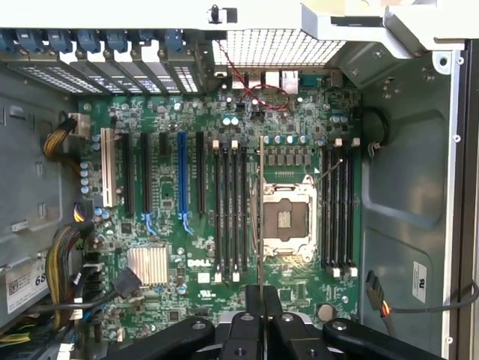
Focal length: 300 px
Q1. Would a gripper nudging the silver heatsink straight to the image's vertical midline push it left or right?
[a] left
[b] right
A1. b

Q2. If this photo were rotated 90 degrees clockwise, would the silver heatsink be below or above the socket?
[a] below
[b] above
A2. b

